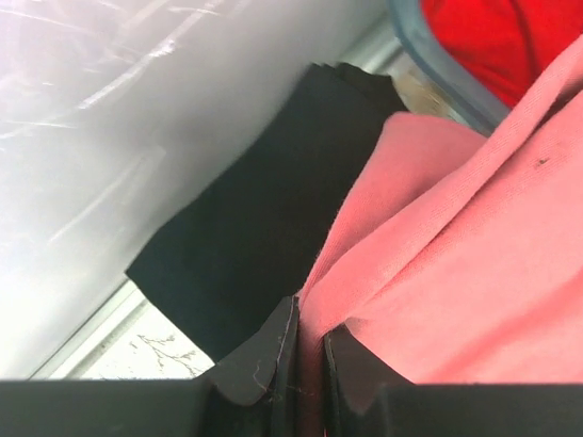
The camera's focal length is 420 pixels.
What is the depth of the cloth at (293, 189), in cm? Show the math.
Actual size ≈ 23.6 cm
Endpoints: (172, 320), (392, 84)
Size in the image = √((392 - 172)² + (320 - 84)²) = 323 px
Distance from the camera = focal length · actual size / size in the image = 420 · 23.6 / 323 = 30.7 cm
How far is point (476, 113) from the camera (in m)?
0.232
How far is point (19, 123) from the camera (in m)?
0.156
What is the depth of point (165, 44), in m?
0.181
